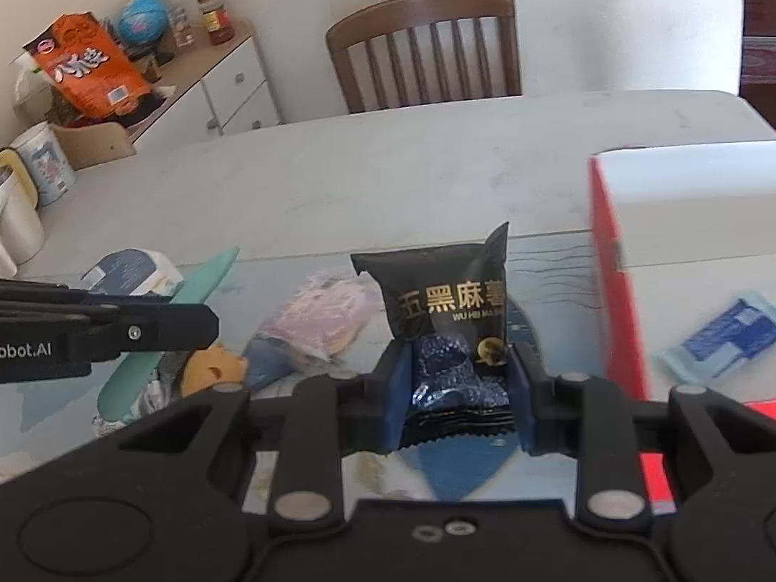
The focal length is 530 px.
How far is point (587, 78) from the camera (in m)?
1.336
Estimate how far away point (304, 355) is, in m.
0.372
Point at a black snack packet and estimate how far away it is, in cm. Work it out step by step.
Pixel: (443, 296)
Opposite edges: (430, 247), (468, 434)
Size in the image = √((468 − 430)² + (434 − 247)²) = 191 px
Actual size ≈ 5.6 cm
Depth = focal length × actual size / size in the image = 530 × 5.6 / 191 = 15.5 cm
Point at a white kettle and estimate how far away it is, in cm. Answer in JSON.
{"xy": [3, 209], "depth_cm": 55.1}
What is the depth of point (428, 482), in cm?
30.7
